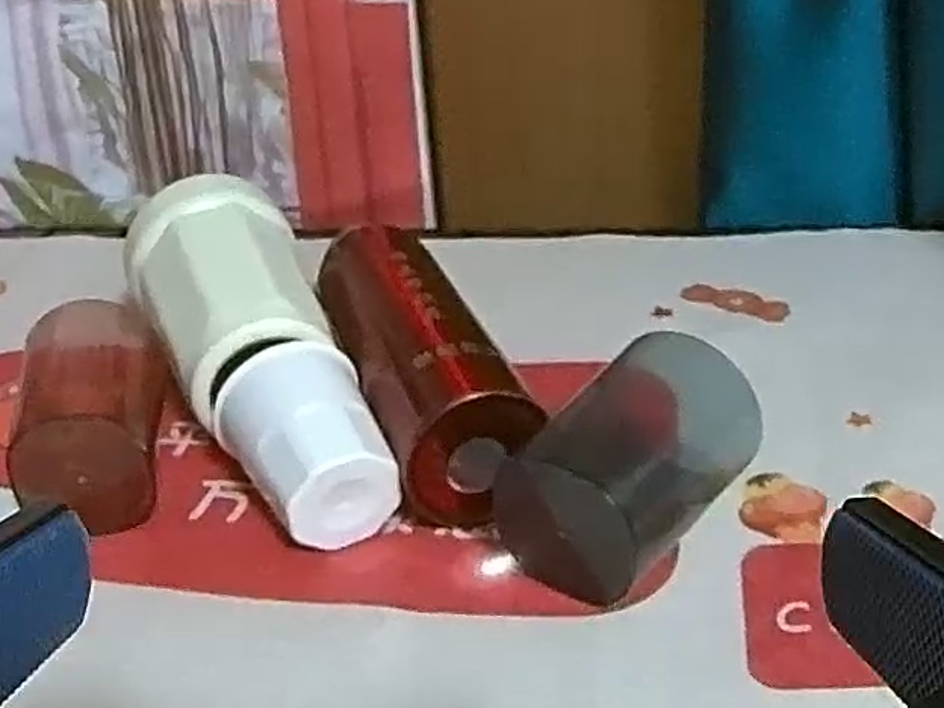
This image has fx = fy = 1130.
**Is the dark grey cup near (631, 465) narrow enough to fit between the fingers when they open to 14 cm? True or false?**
true

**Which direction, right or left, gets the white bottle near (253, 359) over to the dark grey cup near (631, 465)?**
right

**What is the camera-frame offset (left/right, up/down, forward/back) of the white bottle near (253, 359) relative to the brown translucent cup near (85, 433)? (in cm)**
right by 6.6, up by 2.9, forward by 2.7

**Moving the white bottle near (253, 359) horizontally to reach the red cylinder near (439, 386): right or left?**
right

